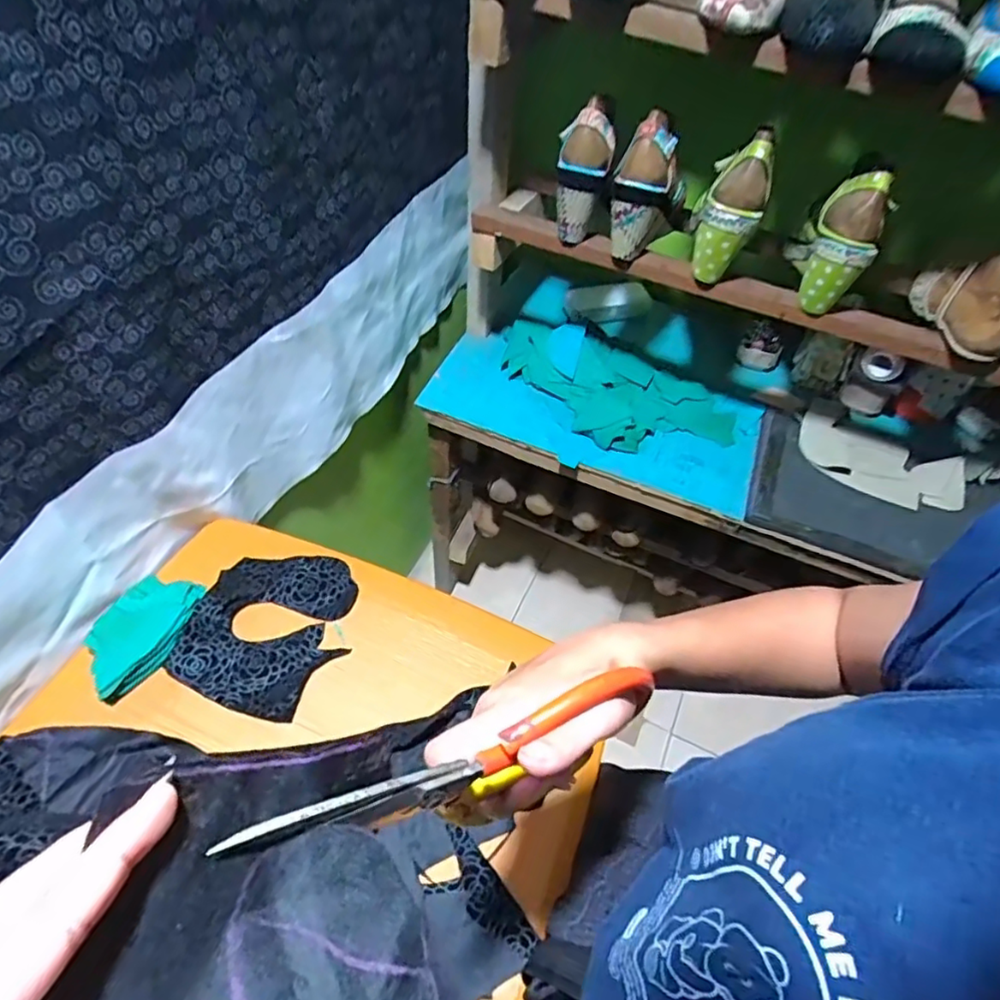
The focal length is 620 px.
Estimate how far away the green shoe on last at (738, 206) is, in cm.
74.2
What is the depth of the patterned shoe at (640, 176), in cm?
72.6
